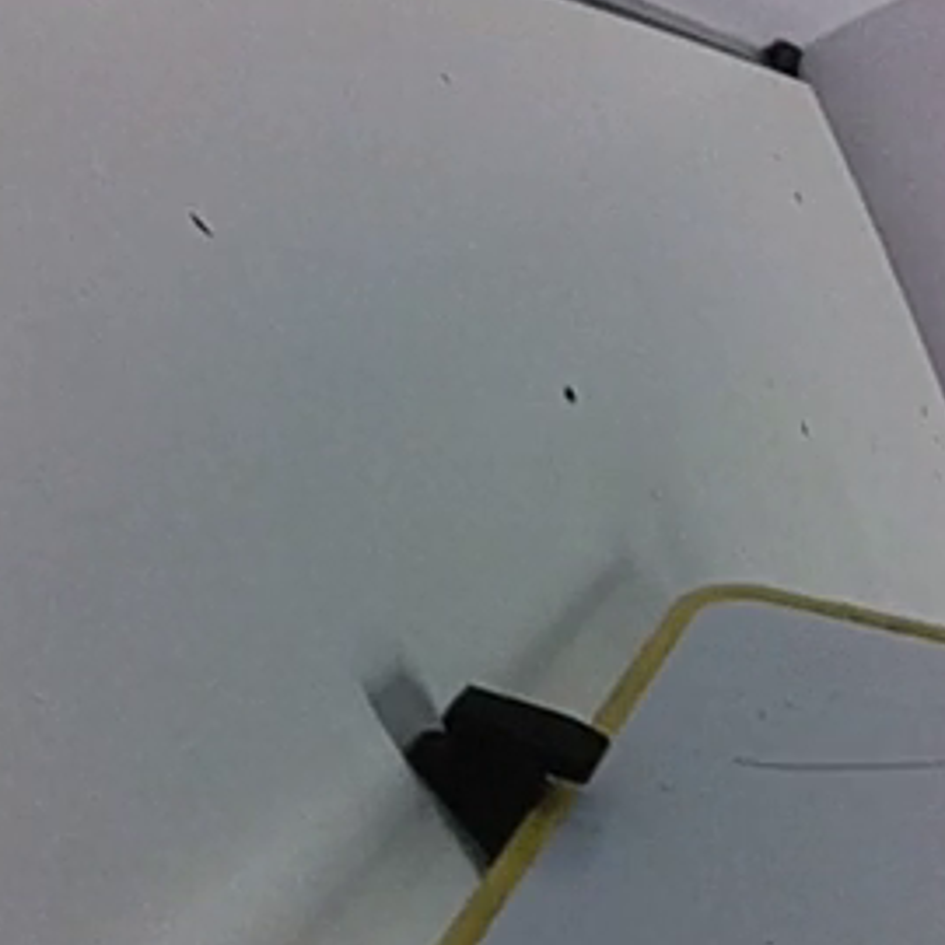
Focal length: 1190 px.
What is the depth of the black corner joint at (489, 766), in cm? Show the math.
Physical size ≈ 3.1 cm
Opposite edges: (442, 807), (554, 712)
Size in pixels = sqrt((554 - 442)^2 + (807 - 712)^2) = 147 px
Depth = focal length * physical size / size in pixels = 1190 * 3.1 / 147 = 25.1 cm
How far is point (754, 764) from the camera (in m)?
0.265
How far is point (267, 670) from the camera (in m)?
0.219
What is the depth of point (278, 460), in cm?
23.6
